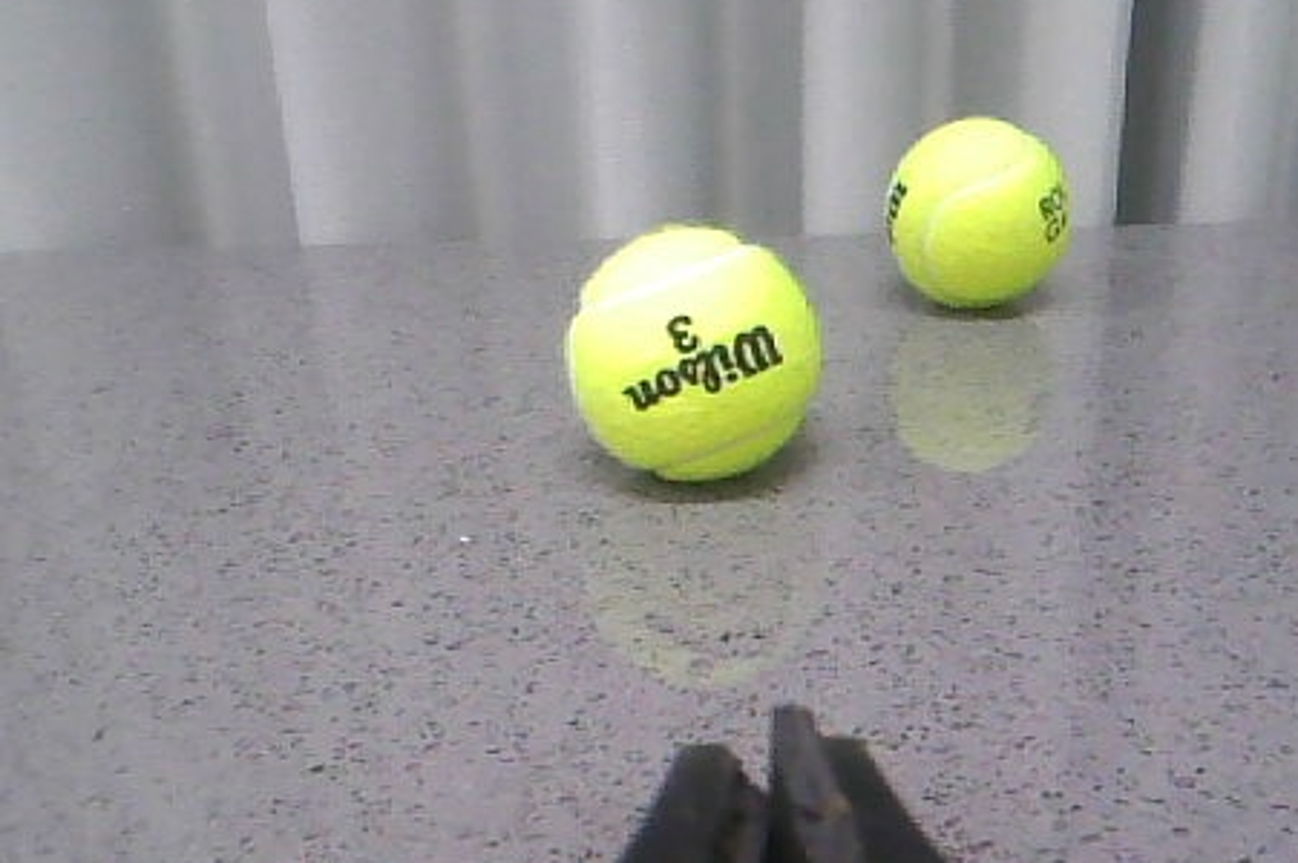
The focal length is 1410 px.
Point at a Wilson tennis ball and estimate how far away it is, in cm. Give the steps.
Location: (979, 188)
Edge pixels: (978, 119), (978, 306)
Size in the image = 306 - 119 = 187 px
Real size ≈ 6.8 cm
Distance = focal length · real size / size in the image = 1410 · 6.8 / 187 = 51.3 cm
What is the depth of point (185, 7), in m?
0.627
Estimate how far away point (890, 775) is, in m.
0.267
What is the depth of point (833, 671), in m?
0.301
